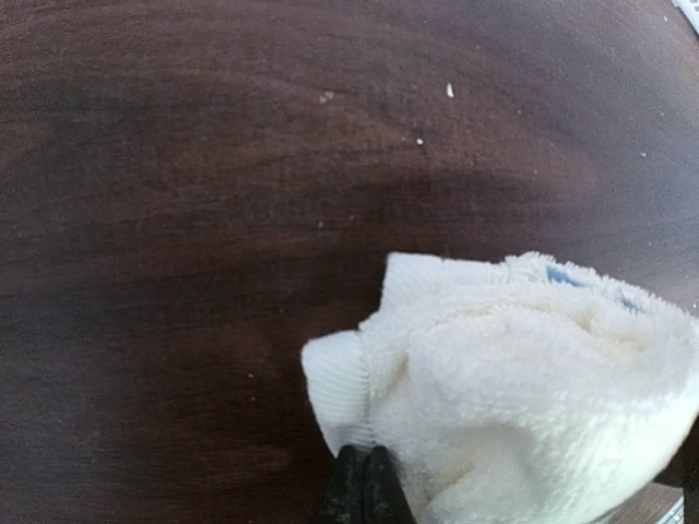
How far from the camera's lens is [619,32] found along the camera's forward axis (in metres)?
0.137

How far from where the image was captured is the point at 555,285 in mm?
99

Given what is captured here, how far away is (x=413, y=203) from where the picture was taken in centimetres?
9.8

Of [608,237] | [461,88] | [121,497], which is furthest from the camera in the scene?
[608,237]

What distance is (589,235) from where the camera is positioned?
0.125 metres

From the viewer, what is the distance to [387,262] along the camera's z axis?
9.6cm

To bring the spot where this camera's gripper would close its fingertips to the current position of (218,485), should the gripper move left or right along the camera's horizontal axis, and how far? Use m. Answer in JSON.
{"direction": "left", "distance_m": 0.039}

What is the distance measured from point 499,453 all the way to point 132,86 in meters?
0.123

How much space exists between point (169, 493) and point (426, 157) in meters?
0.119

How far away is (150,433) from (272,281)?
0.170 feet

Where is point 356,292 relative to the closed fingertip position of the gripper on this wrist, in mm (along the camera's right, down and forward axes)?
(-2, -48, 1)

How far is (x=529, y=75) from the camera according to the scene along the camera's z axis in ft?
0.367

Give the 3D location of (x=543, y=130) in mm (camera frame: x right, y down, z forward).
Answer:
(66, -51, 115)

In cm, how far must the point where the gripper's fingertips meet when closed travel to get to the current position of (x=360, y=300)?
4.6

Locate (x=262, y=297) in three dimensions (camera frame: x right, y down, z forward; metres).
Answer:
(-0.023, 0.006, 0.086)

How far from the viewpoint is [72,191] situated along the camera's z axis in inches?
2.70

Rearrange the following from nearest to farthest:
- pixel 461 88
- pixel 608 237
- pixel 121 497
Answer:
pixel 121 497
pixel 461 88
pixel 608 237

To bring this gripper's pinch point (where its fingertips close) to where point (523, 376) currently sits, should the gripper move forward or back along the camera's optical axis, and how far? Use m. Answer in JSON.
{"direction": "back", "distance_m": 0.022}

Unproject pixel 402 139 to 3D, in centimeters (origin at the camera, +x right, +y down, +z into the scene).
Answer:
(1.2, -3.7, 9.6)

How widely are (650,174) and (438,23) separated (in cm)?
13.6

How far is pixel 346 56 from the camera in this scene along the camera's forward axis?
8.9 centimetres

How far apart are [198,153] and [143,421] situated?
0.224 ft

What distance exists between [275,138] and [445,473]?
0.091m

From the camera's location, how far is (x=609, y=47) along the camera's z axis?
0.433 feet

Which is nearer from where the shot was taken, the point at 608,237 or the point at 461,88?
the point at 461,88

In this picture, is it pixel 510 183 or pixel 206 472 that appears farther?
pixel 510 183

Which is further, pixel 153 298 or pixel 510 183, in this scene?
pixel 510 183
